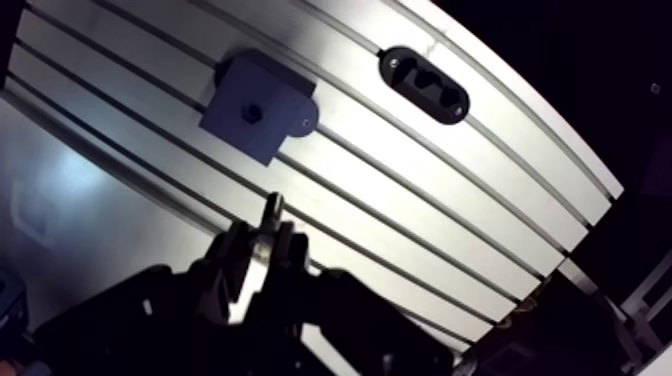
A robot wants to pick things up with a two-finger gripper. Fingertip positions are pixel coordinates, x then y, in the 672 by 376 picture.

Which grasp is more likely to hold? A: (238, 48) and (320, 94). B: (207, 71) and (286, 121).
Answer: A

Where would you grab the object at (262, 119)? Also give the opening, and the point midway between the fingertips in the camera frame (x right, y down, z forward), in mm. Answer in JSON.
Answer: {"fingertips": [[226, 67], [306, 119]], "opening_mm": 90, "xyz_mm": [-61, -97, 340]}

